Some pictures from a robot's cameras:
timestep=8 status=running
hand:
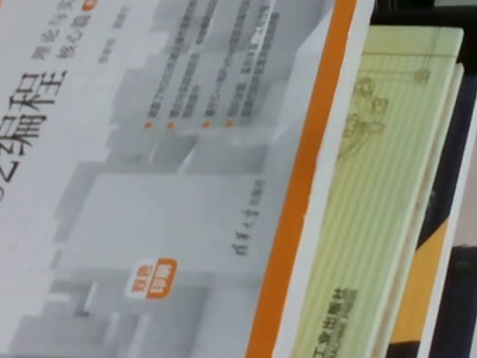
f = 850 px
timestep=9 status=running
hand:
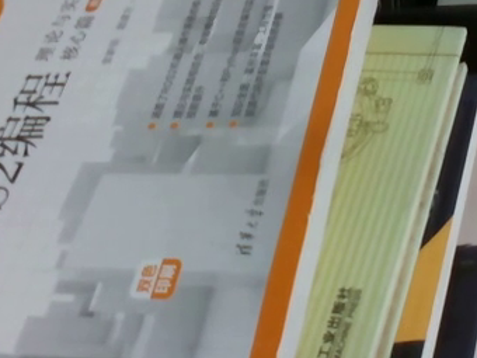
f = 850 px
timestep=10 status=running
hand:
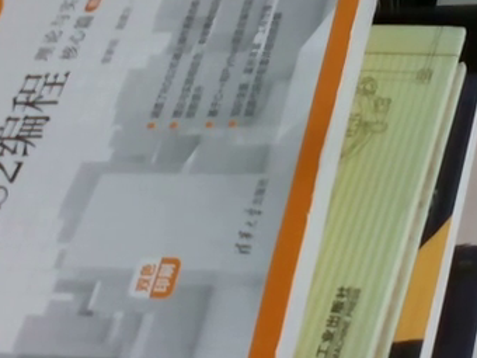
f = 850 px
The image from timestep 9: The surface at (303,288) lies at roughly 9.8 in from the camera.
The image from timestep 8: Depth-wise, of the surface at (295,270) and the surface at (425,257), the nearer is the surface at (295,270).
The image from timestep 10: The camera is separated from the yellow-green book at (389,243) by 10.7 in.
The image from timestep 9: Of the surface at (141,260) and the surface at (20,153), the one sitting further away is the surface at (20,153).
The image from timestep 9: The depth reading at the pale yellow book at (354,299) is 10.3 in.
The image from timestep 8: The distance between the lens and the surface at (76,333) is 10.0 in.
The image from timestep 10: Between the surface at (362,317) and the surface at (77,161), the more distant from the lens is the surface at (77,161).
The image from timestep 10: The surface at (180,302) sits 9.8 in from the camera.
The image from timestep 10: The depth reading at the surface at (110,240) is 10.7 in.
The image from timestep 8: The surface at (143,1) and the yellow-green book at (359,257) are 5.7 in apart.
